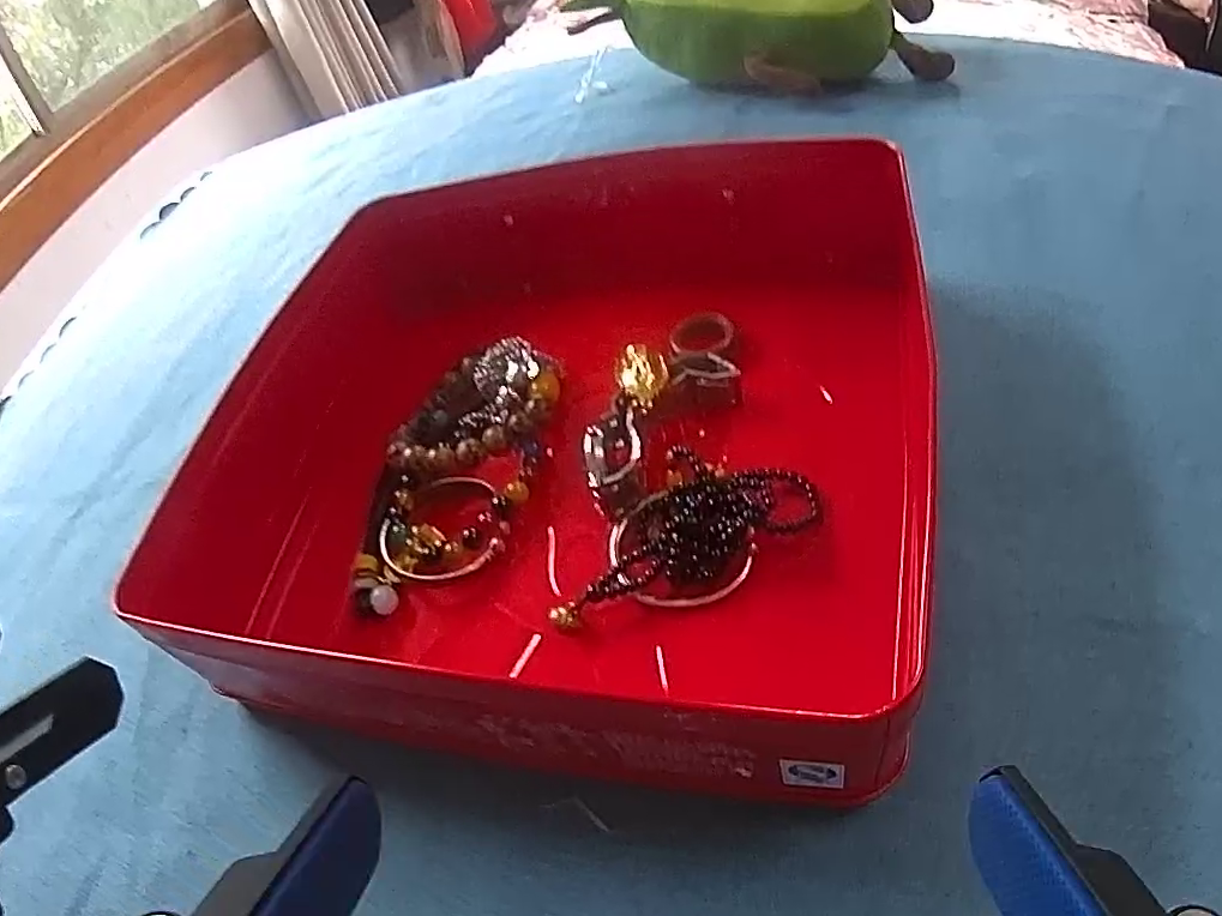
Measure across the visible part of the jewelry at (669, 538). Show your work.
Physical size ≈ 4.2 cm
Opposite edges: (639, 501), (718, 598)
Apparent size = √((718 - 639)² + (598 - 501)²) = 125 px
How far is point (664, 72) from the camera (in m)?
0.470
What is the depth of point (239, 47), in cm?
127.7
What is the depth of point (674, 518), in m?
0.227
